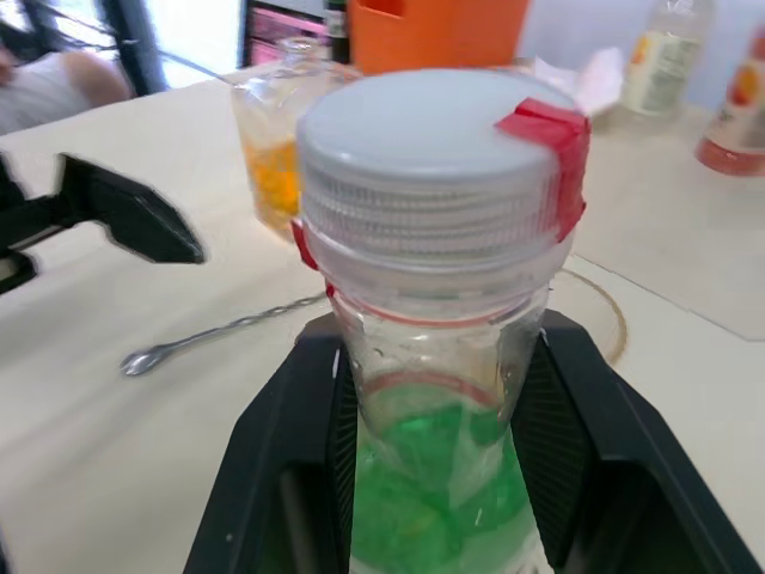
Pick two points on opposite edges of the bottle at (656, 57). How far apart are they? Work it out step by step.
True size: about 6.2 cm
Opposite edges: (634, 49), (691, 70)
Size in the image = sqrt((691 - 634)^2 + (70 - 49)^2) = 61 px
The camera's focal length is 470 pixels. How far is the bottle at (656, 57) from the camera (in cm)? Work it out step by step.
Distance from the camera = focal length * true size / size in the image = 470 * 6.2 / 61 = 47.8 cm
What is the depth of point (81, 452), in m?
0.244
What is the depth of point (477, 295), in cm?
5.8
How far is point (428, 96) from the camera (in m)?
0.070
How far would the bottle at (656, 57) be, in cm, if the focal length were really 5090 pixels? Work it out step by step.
Distance from the camera = focal length * true size / size in the image = 5090 * 6.2 / 61 = 517.3 cm
